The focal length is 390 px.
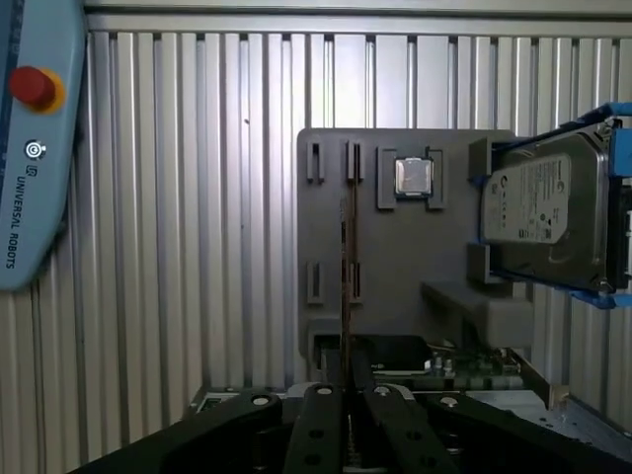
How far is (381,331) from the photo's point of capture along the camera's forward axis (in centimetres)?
36.8

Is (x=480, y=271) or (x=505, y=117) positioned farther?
(x=505, y=117)

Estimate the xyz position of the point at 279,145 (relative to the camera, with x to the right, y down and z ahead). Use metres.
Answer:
(-0.034, -0.089, 0.364)

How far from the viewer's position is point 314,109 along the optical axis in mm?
363

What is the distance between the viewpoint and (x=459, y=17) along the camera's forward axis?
0.365 metres

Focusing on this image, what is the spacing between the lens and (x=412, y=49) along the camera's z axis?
364mm

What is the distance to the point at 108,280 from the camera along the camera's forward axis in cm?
36.4

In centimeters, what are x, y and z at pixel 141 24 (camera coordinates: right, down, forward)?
(-16.0, -19.9, 35.3)

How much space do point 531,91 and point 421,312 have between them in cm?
23.8

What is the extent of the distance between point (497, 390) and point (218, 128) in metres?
0.370

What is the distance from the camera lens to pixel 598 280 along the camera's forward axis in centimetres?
22.7

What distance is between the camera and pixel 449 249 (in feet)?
1.203

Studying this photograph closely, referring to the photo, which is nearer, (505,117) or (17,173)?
(17,173)

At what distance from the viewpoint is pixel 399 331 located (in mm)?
369

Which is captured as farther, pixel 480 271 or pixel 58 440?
pixel 58 440

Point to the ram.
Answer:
(346, 286)

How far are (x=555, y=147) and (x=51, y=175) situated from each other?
39.1 cm

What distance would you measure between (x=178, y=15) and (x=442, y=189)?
0.952 ft
